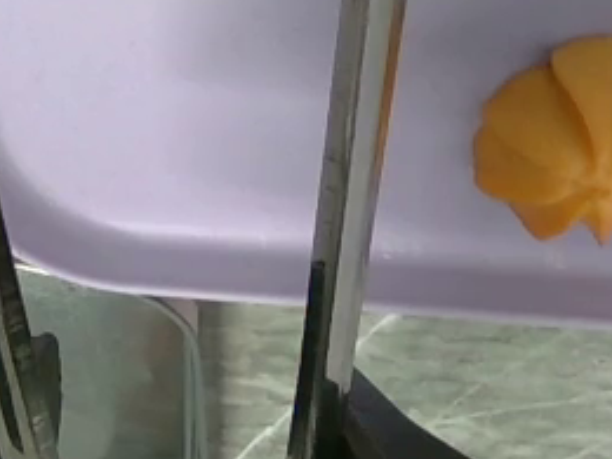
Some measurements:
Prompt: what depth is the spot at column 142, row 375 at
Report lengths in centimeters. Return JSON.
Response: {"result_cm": 25.3}

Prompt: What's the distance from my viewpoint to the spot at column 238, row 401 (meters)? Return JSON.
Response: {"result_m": 0.260}

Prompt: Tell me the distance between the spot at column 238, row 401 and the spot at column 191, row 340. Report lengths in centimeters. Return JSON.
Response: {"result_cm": 3.5}

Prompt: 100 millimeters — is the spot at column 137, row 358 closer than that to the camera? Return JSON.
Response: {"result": false}

